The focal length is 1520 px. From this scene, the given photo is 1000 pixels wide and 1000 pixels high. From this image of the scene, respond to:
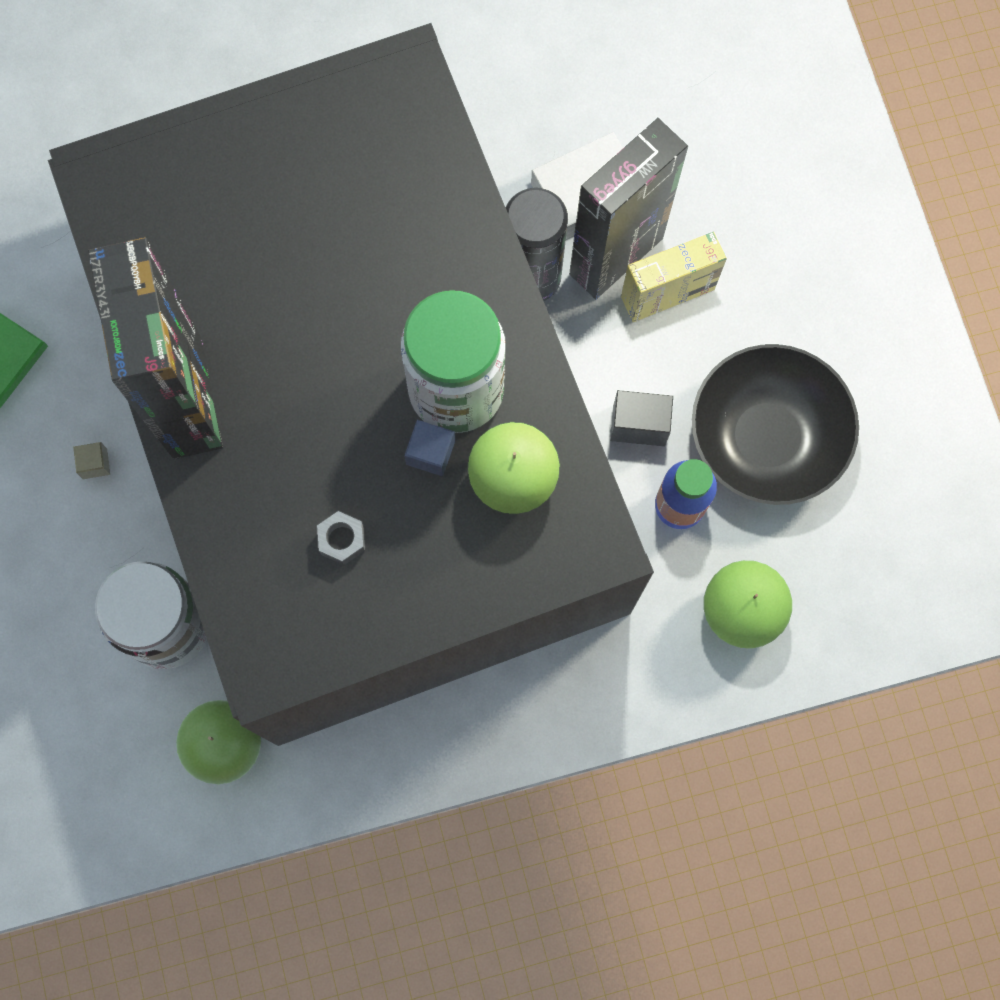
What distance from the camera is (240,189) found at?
3.865 ft

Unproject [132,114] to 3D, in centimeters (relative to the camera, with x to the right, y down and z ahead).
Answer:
(-34.0, -35.7, 140.4)

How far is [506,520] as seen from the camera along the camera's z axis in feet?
3.667

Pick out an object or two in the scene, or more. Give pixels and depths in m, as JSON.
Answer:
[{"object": "nut", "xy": [331, 526], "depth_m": 1.102}, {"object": "block", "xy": [430, 448], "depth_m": 1.101}]

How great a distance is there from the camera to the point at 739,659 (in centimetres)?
128.9

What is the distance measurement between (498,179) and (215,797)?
60.4 cm

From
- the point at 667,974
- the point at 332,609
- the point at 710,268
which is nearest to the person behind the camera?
the point at 332,609

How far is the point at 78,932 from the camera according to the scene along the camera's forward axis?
1961 millimetres

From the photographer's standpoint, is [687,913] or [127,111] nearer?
[127,111]

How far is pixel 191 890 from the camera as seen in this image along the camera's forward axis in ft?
6.476

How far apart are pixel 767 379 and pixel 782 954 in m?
0.942

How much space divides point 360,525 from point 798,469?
42.7cm

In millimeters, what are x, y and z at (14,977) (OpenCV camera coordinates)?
(-623, 613, 1948)

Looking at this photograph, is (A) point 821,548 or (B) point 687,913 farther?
(B) point 687,913

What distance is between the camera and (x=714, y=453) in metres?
1.315

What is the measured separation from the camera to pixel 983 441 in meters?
1.334

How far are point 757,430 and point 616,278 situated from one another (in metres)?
0.185

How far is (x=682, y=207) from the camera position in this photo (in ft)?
4.544
